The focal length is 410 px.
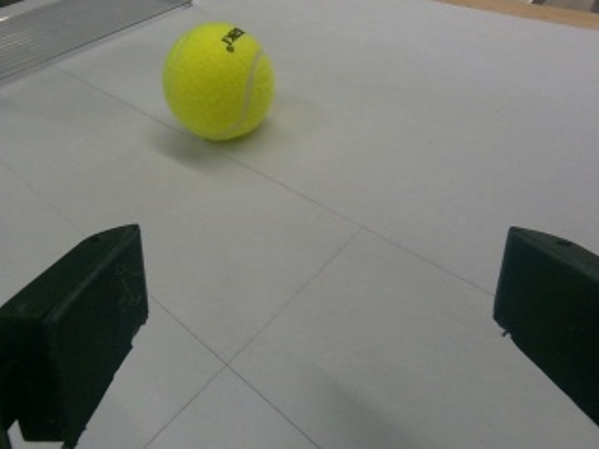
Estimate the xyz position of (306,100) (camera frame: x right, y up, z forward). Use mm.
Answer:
(4, 89, 291)

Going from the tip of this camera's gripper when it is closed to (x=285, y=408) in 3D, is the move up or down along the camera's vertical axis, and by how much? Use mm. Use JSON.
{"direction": "down", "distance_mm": 60}

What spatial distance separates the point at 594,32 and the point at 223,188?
33.6 centimetres

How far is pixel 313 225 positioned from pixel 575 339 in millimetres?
138

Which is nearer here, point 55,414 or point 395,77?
point 55,414

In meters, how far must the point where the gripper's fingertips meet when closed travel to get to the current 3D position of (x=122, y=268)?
0.05

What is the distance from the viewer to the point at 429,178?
227mm

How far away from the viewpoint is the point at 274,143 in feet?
0.84

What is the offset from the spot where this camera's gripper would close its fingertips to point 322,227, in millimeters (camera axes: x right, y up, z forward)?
(8, 5, 93)

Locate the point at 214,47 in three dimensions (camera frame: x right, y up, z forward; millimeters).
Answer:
(-46, 95, 216)

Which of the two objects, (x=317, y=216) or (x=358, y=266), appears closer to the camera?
(x=358, y=266)

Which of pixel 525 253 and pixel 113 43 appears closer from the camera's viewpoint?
pixel 525 253

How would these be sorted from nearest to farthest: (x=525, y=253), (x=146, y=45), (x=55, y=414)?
(x=55, y=414), (x=525, y=253), (x=146, y=45)

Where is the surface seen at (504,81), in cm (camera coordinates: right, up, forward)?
(14.6, 10.2, 29.4)

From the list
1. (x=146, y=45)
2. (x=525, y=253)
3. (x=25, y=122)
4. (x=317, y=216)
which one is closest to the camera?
(x=525, y=253)

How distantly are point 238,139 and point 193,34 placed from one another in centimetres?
6.7

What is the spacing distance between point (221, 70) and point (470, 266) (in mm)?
158

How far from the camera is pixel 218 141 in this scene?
0.26m

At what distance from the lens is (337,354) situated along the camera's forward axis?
15.9 cm

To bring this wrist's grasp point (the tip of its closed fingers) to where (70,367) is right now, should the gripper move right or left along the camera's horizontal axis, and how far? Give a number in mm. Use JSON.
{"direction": "left", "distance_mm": 40}

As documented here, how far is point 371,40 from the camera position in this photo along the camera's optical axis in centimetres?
35.2

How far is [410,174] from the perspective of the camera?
230 mm

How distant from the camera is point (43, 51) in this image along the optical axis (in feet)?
1.21

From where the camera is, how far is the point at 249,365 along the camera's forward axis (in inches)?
6.19

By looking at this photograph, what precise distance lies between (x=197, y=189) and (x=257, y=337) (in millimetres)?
101

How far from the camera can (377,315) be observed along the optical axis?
0.17 m

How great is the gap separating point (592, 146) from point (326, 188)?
15.7 cm
